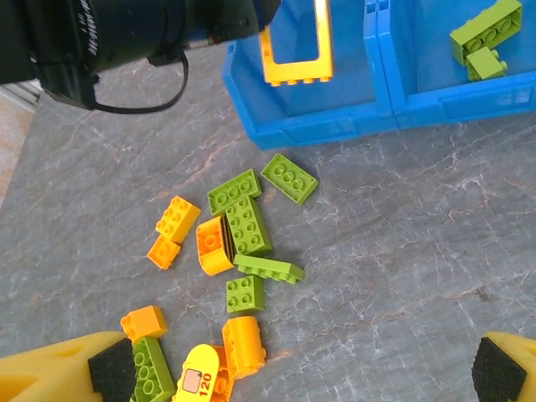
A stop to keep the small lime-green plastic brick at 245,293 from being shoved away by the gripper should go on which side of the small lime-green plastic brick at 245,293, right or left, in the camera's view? Left.
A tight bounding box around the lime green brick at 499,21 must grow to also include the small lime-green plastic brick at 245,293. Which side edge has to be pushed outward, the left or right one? Left.
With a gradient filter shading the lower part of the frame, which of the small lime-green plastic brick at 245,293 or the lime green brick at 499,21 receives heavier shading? The small lime-green plastic brick.
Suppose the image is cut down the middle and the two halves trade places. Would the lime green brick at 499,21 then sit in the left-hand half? Yes.
